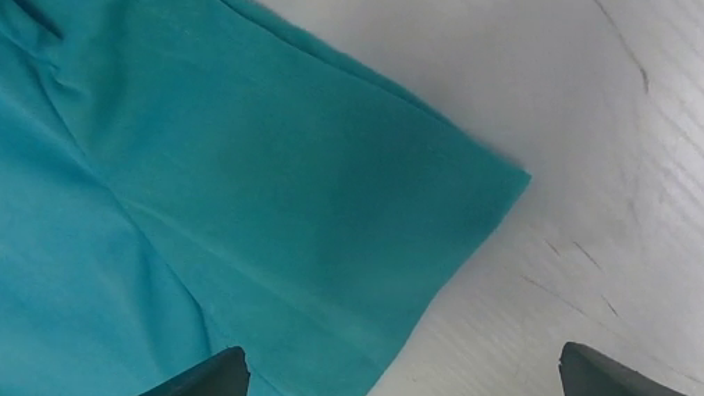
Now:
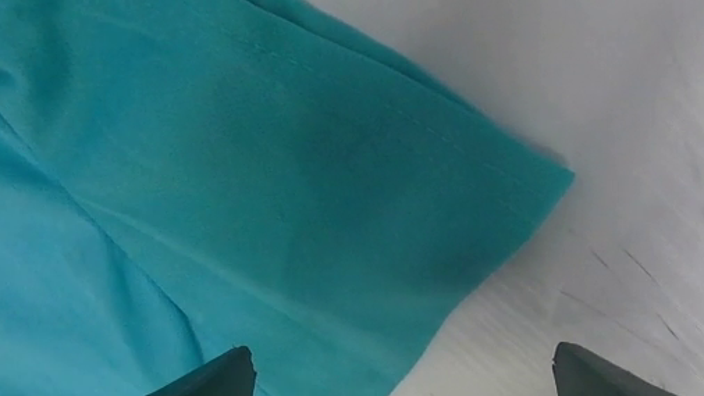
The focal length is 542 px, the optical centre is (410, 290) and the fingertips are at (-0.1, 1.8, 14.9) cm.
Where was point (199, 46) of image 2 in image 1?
[238, 72]
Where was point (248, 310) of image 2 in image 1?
[257, 300]
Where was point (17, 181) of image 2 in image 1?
[66, 184]
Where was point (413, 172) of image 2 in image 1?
[405, 175]
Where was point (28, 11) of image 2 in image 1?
[102, 43]
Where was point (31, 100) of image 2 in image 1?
[94, 113]
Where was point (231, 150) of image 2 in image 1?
[258, 156]
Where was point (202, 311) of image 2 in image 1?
[215, 303]
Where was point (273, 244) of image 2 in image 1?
[287, 238]
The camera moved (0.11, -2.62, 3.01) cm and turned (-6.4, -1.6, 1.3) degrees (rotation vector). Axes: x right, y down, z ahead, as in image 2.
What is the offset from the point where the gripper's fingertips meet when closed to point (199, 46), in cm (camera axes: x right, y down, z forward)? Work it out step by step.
In image 1: (238, 72)
Lens distortion: small
Corrected for the turn = (238, 72) rotated by (6.4, 1.6, -1.3) degrees = (240, 4)
Shift in y = 4 - 46 = -42 px
Pixels from centre = 4 - 290 = -286 px
Depth = (focal length × move down - pixels from centre × move ahead) / shift = (542 × (-2.62) - (-286) × 3.01) / (-42) = (-1420.04 - (-860.86)) / (-42) = -559.18 / (-42) = 13.3 cm
Right of the camera = (x - centre x) × depth / focal length = (199 - 410) × 13.3 / 542 = -5.2 cm
Down from the camera = (y - centre y) × depth / focal length = (46 - 290) × 13.3 / 542 = -6.0 cm
Offset = (right, down, depth) - fingertips = (-5.2, -6.0, 13.3) - (-0.1, 1.8, 14.9) = (-5.1, -7.8, -1.6) cm
Between the fingers? no
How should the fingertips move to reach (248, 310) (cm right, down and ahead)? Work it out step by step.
In image 1: (257, 300)
Lens distortion: small
Corrected for the turn = (257, 300) rotated by (6.4, 1.6, -1.3) degrees = (272, 243)
Shift in y = 243 - 310 = -67 px
Pixels from centre = 243 - 290 = -47 px
Depth = (focal length × move down - pixels from centre × move ahead) / shift = (542 × (-2.62) - (-47) × 3.01) / (-67) = (-1420.04 - (-141.47)) / (-67) = -1278.57 / (-67) = 19.1 cm
Right of the camera = (x - centre x) × depth / focal length = (248 - 410) × 19.1 / 542 = -5.7 cm
Down from the camera = (y - centre y) × depth / focal length = (310 - 290) × 19.1 / 542 = 0.7 cm
Offset = (right, down, depth) - fingertips = (-5.7, 0.7, 19.1) - (-0.1, 1.8, 14.9) = (-5.6, -1.1, 4.2) cm
Between the fingers? no
